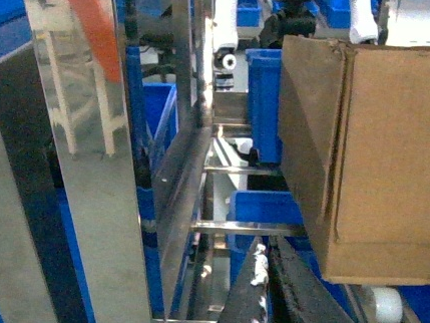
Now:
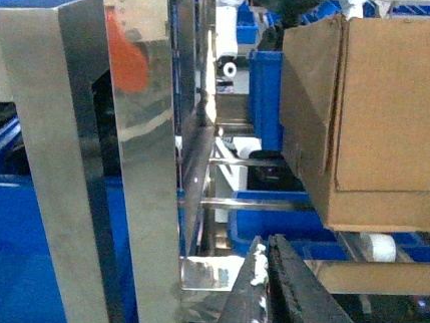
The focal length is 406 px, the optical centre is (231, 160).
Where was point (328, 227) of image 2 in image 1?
[326, 278]
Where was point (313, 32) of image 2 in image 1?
[313, 50]
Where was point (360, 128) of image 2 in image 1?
[364, 175]
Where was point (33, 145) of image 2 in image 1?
out of view
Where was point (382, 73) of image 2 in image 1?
[391, 114]
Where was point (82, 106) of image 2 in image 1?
[29, 177]
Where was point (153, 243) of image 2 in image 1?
[122, 321]
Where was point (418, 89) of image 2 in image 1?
out of view
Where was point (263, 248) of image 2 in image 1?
on the gripper
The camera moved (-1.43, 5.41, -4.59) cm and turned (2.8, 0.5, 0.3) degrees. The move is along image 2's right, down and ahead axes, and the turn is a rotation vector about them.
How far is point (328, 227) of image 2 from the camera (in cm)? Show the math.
Match in image 1: (326, 278)
Lens distortion: small
Corrected for the turn = (326, 278) rotated by (-2.8, -0.5, -0.3) degrees = (324, 299)
Parallax in y = 299 − 227 = 72 px
Pixels from centre = 299 − 160 = 139 px
Depth = (focal length × move down − pixels from centre × move ahead) ÷ parallax = (406 × 5.41 − 139 × (-4.59)) ÷ 72 = (2196.46 − (-638.01)) ÷ 72 = 2834.47 ÷ 72 = 39.4 cm
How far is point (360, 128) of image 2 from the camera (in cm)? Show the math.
Match in image 1: (364, 175)
Lens distortion: small
Corrected for the turn = (364, 175) rotated by (-2.8, -0.5, -0.3) degrees = (361, 194)
Parallax in y = 194 − 128 = 66 px
Pixels from centre = 194 − 160 = 34 px
Depth = (focal length × move down − pixels from centre × move ahead) ÷ parallax = (406 × 5.41 − 34 × (-4.59)) ÷ 66 = (2196.46 − (-156.06)) ÷ 66 = 2352.52 ÷ 66 = 35.6 cm
